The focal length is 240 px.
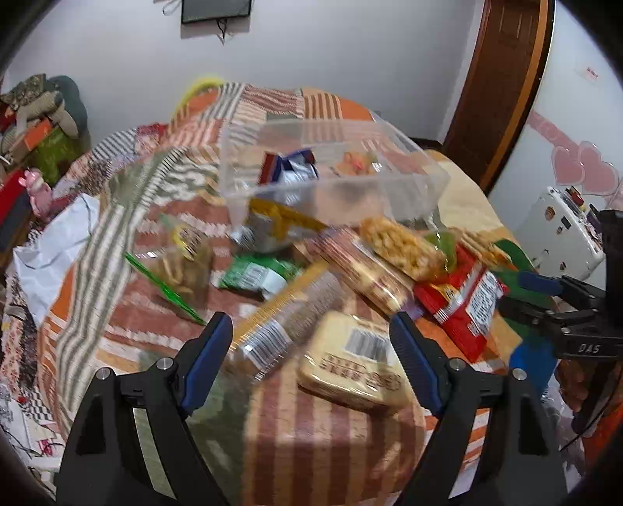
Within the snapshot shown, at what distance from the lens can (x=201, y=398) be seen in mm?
66

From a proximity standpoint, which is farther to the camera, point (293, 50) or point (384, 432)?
point (293, 50)

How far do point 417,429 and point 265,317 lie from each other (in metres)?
0.139

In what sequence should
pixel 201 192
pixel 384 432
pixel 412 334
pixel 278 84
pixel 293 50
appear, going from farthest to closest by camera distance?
pixel 278 84, pixel 293 50, pixel 201 192, pixel 384 432, pixel 412 334

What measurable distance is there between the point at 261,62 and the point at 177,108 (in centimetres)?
60.8

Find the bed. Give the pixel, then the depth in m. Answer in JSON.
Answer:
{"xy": [304, 448], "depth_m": 0.115}

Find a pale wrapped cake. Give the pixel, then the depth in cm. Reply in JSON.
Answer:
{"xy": [351, 362], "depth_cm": 13.2}

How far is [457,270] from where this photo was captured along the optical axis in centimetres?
20.2

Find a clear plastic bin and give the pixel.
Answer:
(413, 187)

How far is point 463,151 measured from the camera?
1.746 metres

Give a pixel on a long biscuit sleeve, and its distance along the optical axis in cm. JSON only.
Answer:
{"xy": [280, 315], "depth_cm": 15.8}

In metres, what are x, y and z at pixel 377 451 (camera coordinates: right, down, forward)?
(0.043, 0.133, 0.113)

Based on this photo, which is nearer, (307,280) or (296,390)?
(296,390)

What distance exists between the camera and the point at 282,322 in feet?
0.513

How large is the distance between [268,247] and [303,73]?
1.589 metres

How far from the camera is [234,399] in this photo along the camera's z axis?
137 mm

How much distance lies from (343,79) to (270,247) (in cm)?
171.3

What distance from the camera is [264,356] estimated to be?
14.5 cm

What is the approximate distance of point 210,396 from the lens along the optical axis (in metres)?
0.136

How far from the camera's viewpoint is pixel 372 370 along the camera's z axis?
0.418ft

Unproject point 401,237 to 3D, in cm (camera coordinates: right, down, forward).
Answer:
(7.8, -1.2, 19.8)
